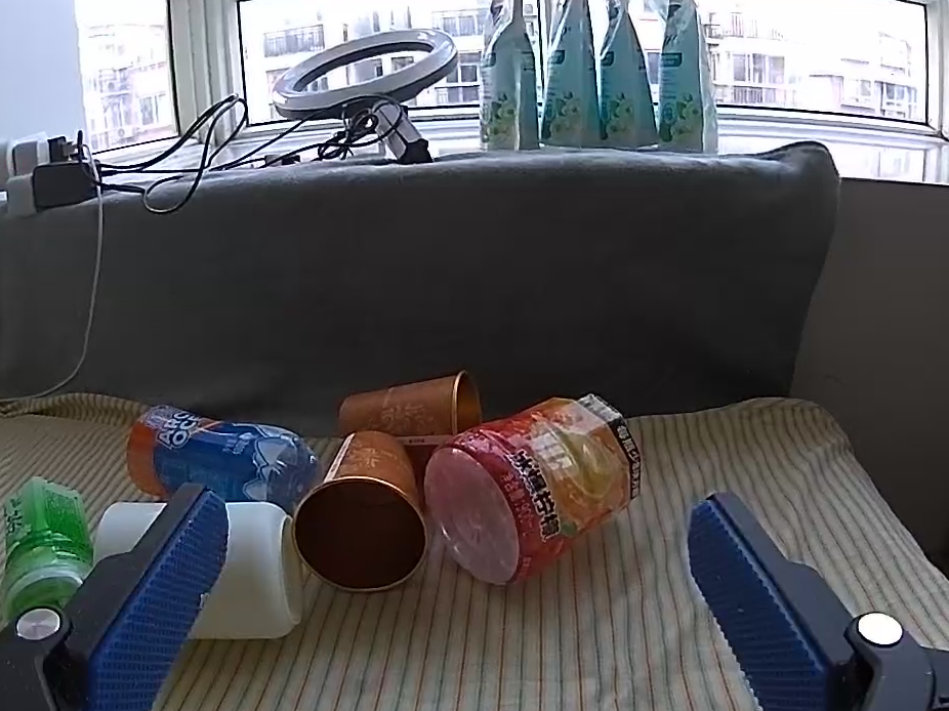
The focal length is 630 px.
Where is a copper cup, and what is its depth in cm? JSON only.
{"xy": [360, 525], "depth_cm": 33.3}
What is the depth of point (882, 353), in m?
0.474
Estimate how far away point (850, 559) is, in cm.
28.5
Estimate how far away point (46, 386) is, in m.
0.555
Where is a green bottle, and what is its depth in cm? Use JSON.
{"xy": [47, 534], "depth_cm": 27.5}
